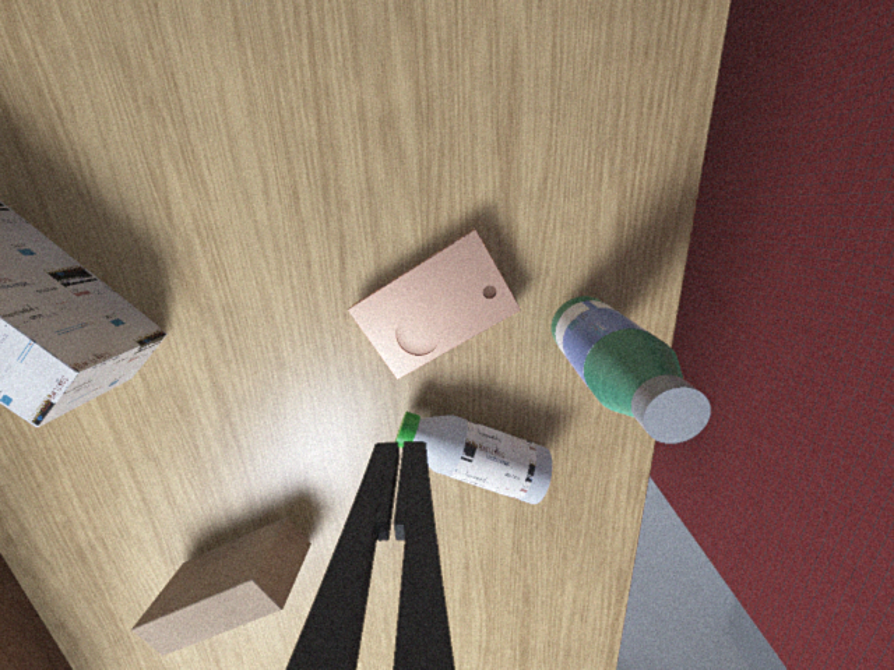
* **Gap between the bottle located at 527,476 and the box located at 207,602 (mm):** 166
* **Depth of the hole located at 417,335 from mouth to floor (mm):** 3
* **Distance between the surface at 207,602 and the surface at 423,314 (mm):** 326
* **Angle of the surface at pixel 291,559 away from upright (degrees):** 0
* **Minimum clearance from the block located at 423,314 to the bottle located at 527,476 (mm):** 31
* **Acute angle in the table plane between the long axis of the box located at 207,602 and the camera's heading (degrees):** 56
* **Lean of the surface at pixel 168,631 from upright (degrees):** 90
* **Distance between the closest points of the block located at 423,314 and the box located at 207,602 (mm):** 212
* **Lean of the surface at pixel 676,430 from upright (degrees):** 90
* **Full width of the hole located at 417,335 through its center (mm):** 35
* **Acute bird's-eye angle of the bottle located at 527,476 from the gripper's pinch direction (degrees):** 22
